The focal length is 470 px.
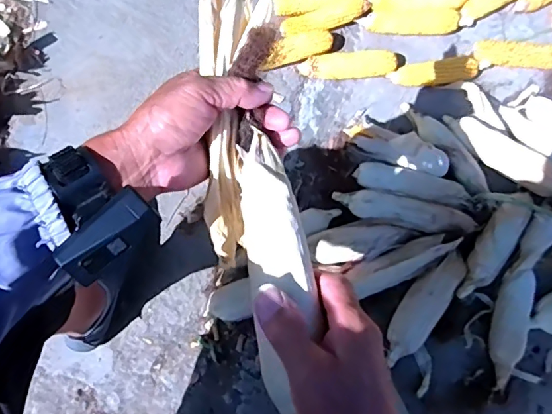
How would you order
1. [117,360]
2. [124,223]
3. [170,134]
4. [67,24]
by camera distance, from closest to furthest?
[124,223] → [170,134] → [117,360] → [67,24]

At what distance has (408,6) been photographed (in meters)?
0.996

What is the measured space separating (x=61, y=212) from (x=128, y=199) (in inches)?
1.89

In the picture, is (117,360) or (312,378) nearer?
(312,378)

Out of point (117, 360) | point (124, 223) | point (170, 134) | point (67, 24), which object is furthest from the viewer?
point (67, 24)

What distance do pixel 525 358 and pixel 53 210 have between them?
0.868 m

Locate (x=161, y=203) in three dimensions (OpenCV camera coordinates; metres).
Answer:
(-0.217, -0.008, 0.876)

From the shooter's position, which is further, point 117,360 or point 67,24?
point 67,24

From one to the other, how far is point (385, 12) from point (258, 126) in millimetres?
734

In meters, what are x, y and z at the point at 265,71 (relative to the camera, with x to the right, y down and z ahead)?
(-0.025, -0.283, 0.966)

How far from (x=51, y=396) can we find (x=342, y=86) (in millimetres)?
803

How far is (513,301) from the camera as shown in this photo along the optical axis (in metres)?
0.873

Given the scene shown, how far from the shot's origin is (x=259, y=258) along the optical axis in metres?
0.369

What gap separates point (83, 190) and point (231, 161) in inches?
4.87

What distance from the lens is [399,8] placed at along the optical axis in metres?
0.995

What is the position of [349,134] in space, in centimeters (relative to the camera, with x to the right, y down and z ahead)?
(14.2, -14.8, 95.4)

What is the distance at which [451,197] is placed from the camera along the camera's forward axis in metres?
0.907

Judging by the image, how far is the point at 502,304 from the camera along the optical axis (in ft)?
2.881

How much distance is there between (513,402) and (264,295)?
28.49 inches

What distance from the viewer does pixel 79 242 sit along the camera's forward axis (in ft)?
0.996

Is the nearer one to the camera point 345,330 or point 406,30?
point 345,330

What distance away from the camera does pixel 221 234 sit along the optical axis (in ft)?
1.286

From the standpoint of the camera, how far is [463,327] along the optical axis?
886 mm
